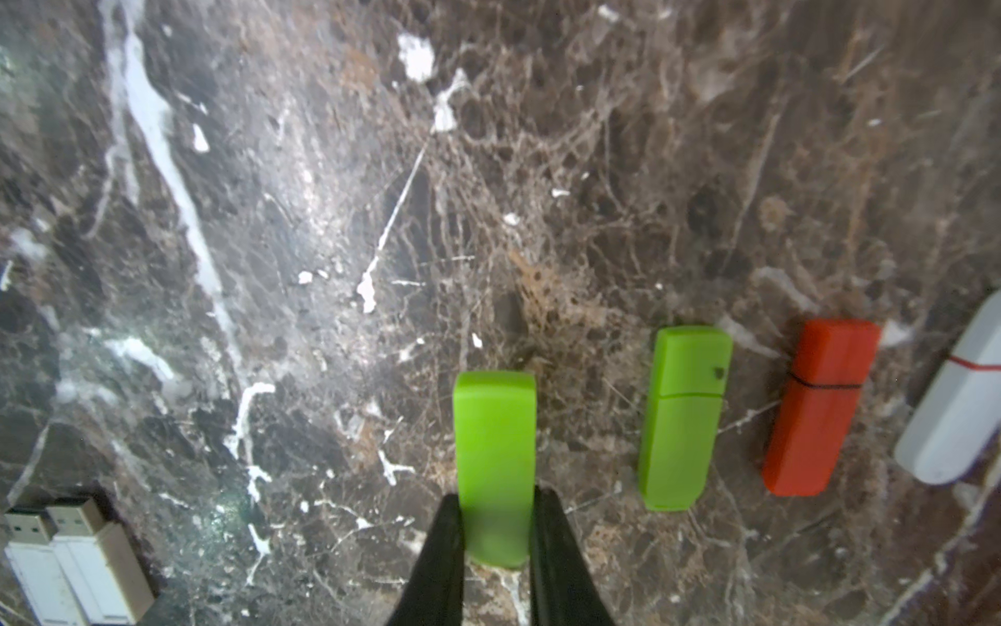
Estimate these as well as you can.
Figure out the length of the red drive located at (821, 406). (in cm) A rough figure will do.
It's about 5 cm long.

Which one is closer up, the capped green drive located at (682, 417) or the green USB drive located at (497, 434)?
That would be the green USB drive.

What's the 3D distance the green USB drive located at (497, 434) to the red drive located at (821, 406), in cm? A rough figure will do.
I get 10 cm.

